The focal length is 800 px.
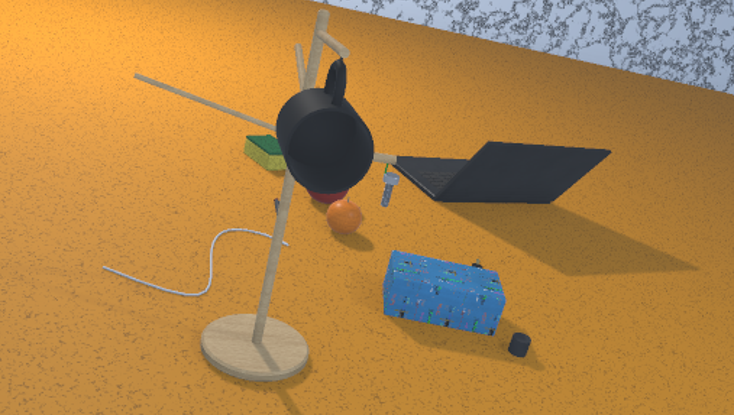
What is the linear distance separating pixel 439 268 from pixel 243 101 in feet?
3.009

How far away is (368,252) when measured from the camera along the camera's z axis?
53.10 inches

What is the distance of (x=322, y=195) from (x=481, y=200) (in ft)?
1.301

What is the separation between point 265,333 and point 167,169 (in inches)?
21.64

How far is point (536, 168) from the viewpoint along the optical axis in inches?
63.95

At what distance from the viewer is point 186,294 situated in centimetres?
109.1

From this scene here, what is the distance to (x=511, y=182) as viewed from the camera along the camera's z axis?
5.430 feet

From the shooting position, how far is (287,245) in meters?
1.299

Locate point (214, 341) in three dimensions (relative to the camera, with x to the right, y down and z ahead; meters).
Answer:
(-0.186, 0.165, 0.984)

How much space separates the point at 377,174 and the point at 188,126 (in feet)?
1.327

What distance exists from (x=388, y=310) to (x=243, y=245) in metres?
0.264

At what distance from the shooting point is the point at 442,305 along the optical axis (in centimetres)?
116.1

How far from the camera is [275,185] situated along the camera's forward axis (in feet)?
4.991

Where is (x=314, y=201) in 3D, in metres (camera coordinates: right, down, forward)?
(-0.096, -0.010, 1.495)

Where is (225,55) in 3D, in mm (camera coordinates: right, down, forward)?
(-399, -427, 2310)

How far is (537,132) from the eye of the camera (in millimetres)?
2369

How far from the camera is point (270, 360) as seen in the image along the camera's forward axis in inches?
38.32

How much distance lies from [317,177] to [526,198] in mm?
1037
